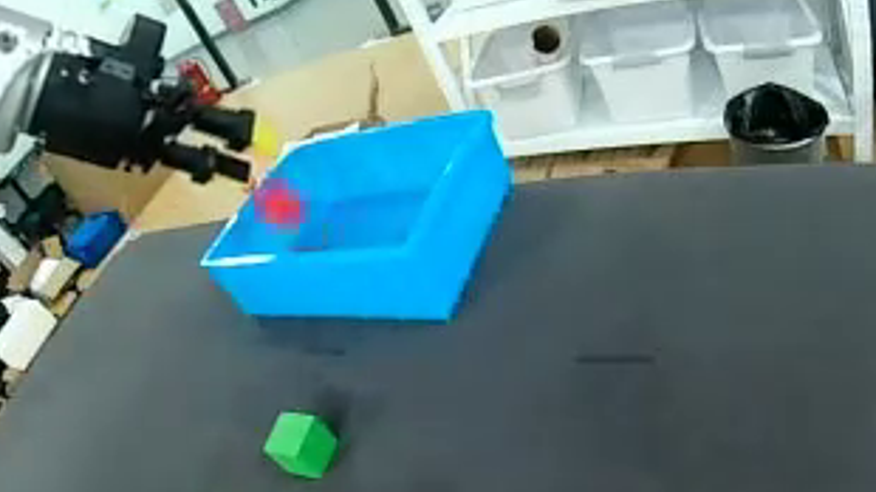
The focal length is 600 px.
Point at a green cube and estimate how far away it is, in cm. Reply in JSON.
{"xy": [303, 442], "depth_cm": 35.3}
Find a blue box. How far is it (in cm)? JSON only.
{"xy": [394, 267], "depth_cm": 38.4}
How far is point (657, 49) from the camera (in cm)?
136.2
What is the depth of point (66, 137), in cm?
31.9
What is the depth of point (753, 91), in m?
1.240
